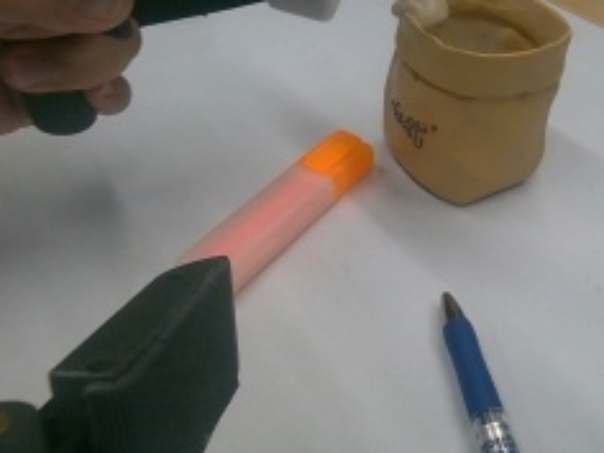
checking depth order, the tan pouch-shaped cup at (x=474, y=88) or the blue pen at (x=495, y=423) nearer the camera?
The blue pen
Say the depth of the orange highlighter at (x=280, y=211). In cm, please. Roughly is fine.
25 centimetres
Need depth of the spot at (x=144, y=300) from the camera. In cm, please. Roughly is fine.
8 centimetres
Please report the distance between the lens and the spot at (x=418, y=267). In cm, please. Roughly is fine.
24 centimetres
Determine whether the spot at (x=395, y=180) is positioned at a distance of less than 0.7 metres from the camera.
Yep
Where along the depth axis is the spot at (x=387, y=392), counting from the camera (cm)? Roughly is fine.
19 centimetres
